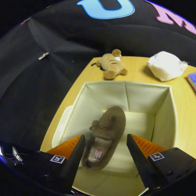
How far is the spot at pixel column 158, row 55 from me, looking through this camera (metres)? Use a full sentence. The distance between the lens and the spot at pixel column 158, row 55 is 0.269 metres.
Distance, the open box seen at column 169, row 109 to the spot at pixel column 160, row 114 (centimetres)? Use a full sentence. The vector from the open box seen at column 169, row 109 to the spot at pixel column 160, row 114 has a length of 6.3 centimetres.
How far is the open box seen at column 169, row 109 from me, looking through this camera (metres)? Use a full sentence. The distance from the camera to the open box seen at column 169, row 109 is 0.132 metres.
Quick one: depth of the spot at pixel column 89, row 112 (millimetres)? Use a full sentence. The distance from the camera to the spot at pixel column 89, row 112 is 232 millimetres.
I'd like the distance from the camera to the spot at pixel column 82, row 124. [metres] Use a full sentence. In this image, the depth of the spot at pixel column 82, row 124 is roughly 0.202 metres.
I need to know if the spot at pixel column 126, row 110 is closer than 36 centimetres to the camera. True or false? True.
